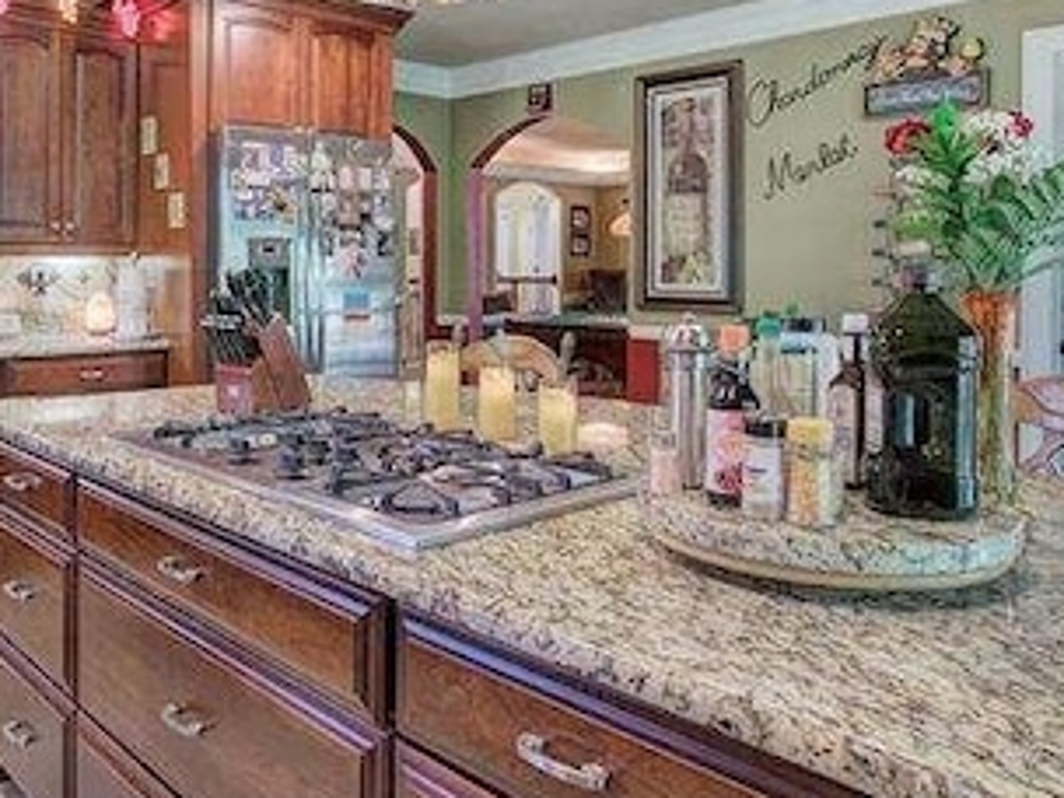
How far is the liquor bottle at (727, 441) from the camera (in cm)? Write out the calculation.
Opposite edges: (734, 359), (723, 504)
Actual span ≈ 17.5 cm
Span in pixels = √((734 - 723)² + (504 - 359)²) = 145 px
Focal length ≈ 990 px
Depth = focal length × actual span / span in pixels = 990 × 17.5 / 145 = 119.5 cm
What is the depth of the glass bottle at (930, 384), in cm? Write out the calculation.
Opposite edges: (924, 280), (922, 518)
Actual span ≈ 28.2 cm
Span in pixels = √((924 - 922)² + (518 - 280)²) = 238 px
Depth = focal length × actual span / span in pixels = 990 × 28.2 / 238 = 117.3 cm
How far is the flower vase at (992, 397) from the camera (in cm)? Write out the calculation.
Opposite edges: (988, 290), (989, 503)
Actual span ≈ 27.8 cm
Span in pixels = √((989 - 988)² + (503 - 290)²) = 213 px
Depth = focal length × actual span / span in pixels = 990 × 27.8 / 213 = 129.2 cm
